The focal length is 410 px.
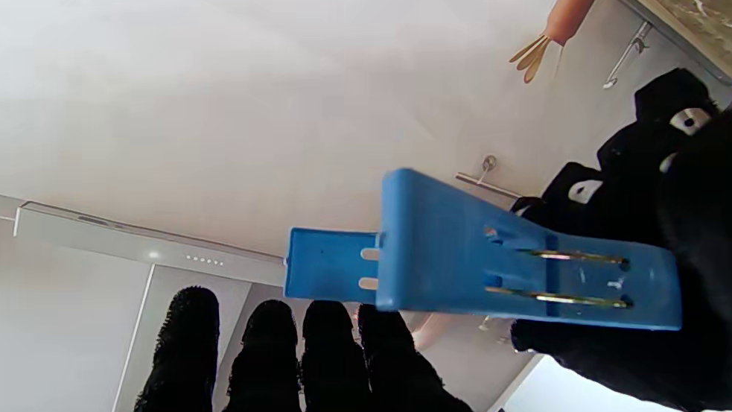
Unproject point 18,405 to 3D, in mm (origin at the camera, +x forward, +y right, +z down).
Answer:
(696, -626, 361)

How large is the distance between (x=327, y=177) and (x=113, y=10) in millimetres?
365

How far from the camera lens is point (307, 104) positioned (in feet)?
2.04

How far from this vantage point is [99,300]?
0.65m

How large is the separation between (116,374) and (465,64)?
82.0 cm

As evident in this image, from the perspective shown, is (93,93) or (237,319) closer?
(93,93)

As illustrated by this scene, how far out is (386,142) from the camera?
27.04 inches

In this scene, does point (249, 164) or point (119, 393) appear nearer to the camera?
point (249, 164)

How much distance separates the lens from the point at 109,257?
63.4 cm

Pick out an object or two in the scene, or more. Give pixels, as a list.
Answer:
- clip [488,265]

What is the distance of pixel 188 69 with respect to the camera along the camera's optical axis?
21.86 inches

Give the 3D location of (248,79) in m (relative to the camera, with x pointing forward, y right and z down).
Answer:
(0.583, -0.169, -0.181)

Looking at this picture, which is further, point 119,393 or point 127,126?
point 119,393

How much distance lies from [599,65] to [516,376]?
0.81 meters

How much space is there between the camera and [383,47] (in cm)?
61.9

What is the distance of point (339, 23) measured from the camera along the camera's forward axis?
586 mm

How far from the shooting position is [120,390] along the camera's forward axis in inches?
28.96

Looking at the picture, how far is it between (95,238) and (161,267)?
0.11m
